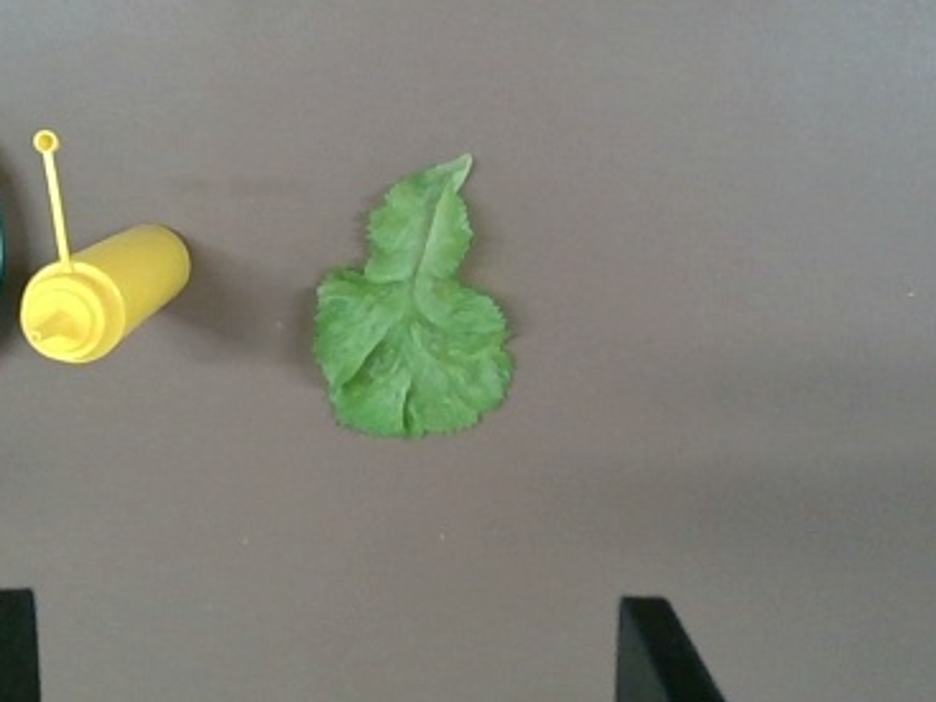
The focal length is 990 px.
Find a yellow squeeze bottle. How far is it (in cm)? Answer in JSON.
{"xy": [103, 292], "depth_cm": 44.2}
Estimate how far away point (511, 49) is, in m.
0.563
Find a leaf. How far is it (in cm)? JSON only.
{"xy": [414, 358], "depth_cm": 58.3}
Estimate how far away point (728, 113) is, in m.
0.566
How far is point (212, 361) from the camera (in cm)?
59.3
